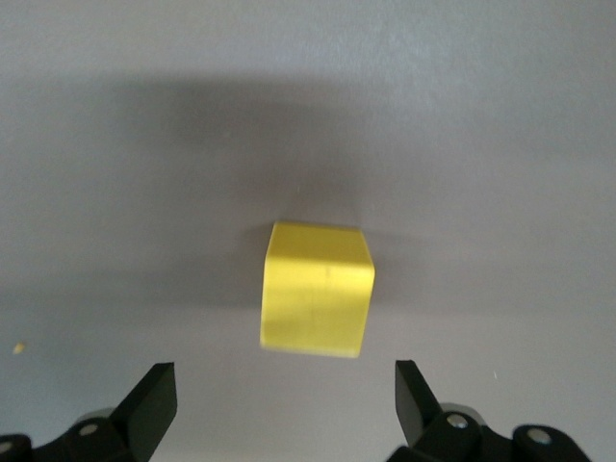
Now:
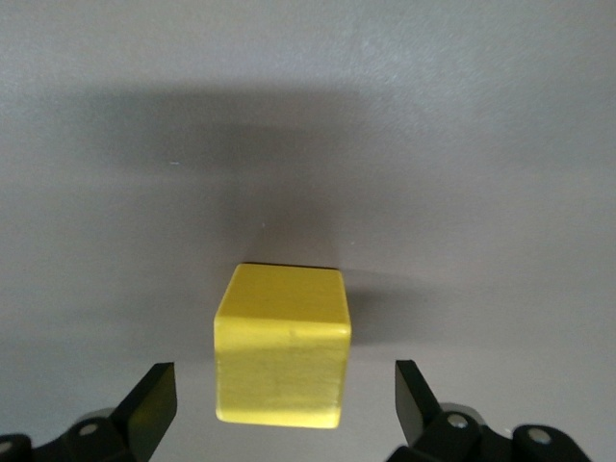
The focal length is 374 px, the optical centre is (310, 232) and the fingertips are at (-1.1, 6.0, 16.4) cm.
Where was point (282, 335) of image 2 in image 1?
[320, 272]
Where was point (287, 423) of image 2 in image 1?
[317, 352]
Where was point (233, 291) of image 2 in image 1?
[276, 238]
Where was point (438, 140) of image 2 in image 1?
[448, 121]
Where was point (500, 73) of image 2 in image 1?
[503, 66]
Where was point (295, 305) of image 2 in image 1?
[328, 251]
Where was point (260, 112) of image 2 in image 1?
[300, 93]
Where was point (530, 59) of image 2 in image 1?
[528, 55]
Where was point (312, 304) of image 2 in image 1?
[342, 251]
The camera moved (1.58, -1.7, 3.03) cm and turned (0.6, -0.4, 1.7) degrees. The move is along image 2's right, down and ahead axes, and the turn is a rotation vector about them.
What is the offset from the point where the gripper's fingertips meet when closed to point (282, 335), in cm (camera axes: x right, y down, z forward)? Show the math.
Same point in image 1: (320, 272)
Lens distortion: small
With the camera's turn undone = (320, 272) rotated by (-0.6, 0.4, -1.7) degrees = (324, 276)
Disparity in y = 276 - 335 = -59 px
Pixels from centre = 276 - 232 = 44 px
Depth = (focal length × move down - pixels from centre × move ahead) / disparity = (374 × (-1.7) - 44 × 3.03) / (-59) = (-635.8 - 133.32) / (-59) = -769.12 / (-59) = 13.0 cm
Right of the camera = (x - centre x) × depth / focal length = (282 - 310) × 13.0 / 374 = -1.0 cm
Down from the camera = (y - centre y) × depth / focal length = (335 - 232) × 13.0 / 374 = 3.6 cm
Offset = (right, down, depth) - fingertips = (-1.0, 3.6, 13.0) - (-1.1, 6.0, 16.4) = (0.1, -2.4, -3.4) cm
Is that point where the fingertips would close? no
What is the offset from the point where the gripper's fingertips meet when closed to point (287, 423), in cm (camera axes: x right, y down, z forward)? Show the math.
Same point in image 1: (317, 352)
Lens distortion: small
With the camera's turn undone = (317, 352) rotated by (-0.6, 0.4, -1.7) degrees = (323, 356)
Disparity in y = 356 - 423 = -67 px
Pixels from centre = 356 - 232 = 124 px
Depth = (focal length × move down - pixels from centre × move ahead) / disparity = (374 × (-1.7) - 124 × 3.03) / (-67) = (-635.8 - 375.72) / (-67) = -1011.52 / (-67) = 15.1 cm
Right of the camera = (x - centre x) × depth / focal length = (287 - 310) × 15.1 / 374 = -0.9 cm
Down from the camera = (y - centre y) × depth / focal length = (423 - 232) × 15.1 / 374 = 7.7 cm
Offset = (right, down, depth) - fingertips = (-0.9, 7.7, 15.1) - (-1.1, 6.0, 16.4) = (0.2, 1.7, -1.3) cm
Is that point where the fingertips would close? maybe
